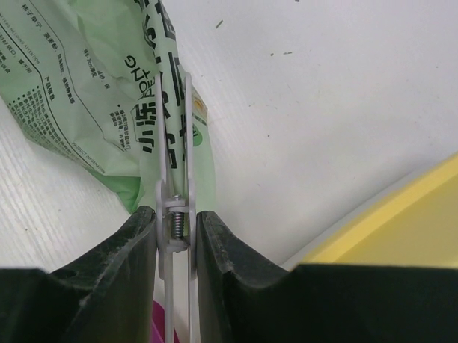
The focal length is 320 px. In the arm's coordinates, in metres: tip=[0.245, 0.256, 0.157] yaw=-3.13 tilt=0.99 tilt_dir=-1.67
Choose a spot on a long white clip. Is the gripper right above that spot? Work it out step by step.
Long white clip: at (174, 205)
Spot straight below the gripper: (177, 217)
Error right in the picture ≈ -0.002 m
Error up in the picture ≈ 0.005 m
Picture right, in the arm's axes = (cos(yaw), sin(yaw)) = (cos(-3.13), sin(-3.13)) = (-1.000, -0.012)
Picture up, in the arm's axes = (-sin(yaw), cos(yaw)) = (0.012, -1.000)
Move = error right × picture right + error up × picture up = -0.002 × (-1.000, -0.012) + 0.005 × (0.012, -1.000) = (0.002, -0.005) m
New position = tip + move = (0.245, 0.256) + (0.002, -0.005) = (0.247, 0.251) m
Distance to move = √(0.002² + (-0.005)²) = 0.005 m
Lined up (within 0.02 m)? 0.005 < 0.02, so yes
